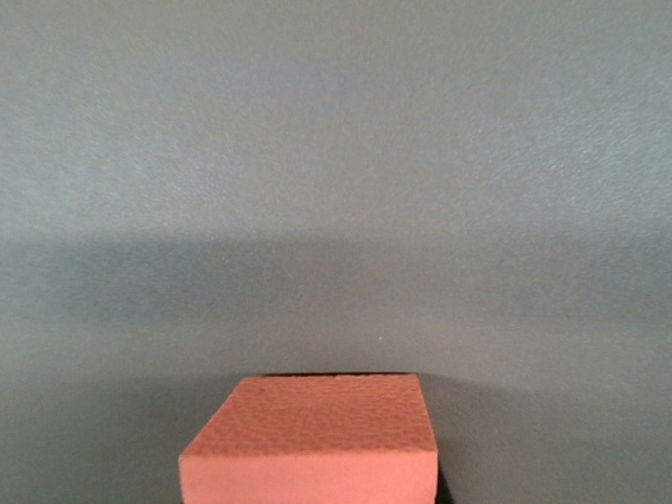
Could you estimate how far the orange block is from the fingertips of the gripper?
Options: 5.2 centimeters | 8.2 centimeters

5.2 centimeters

